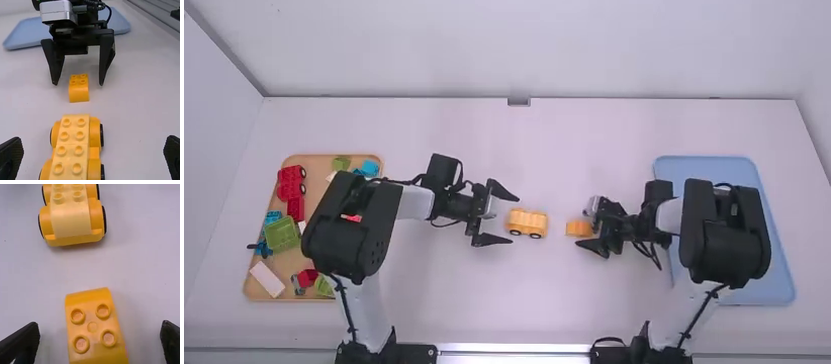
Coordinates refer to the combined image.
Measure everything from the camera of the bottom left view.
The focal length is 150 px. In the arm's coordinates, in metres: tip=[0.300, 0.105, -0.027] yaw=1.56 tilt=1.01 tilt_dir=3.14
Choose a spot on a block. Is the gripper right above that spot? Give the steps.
Block: at (95, 328)
Where the gripper would land: (99, 329)
Error right in the picture ≈ -0.002 m
Error up in the picture ≈ -0.001 m
Picture right, in the arm's axes = (cos(yaw), sin(yaw)) = (cos(1.56), sin(1.56)) = (0.011, 1.000)
Picture up, in the arm's axes = (-sin(yaw), cos(yaw)) = (-1.000, 0.011)
Move = error right × picture right + error up × picture up = -0.002 × (0.011, 1.000) + (-0.001) × (-1.000, 0.011) = (0.001, -0.002) m
New position = tip + move = (0.300, 0.105) + (0.001, -0.002) = (0.301, 0.103) m
Length of the move = √(0.001² + (-0.002)²) = 0.002 m
Lined up (within 0.02 m)? 0.002 < 0.02, so yes
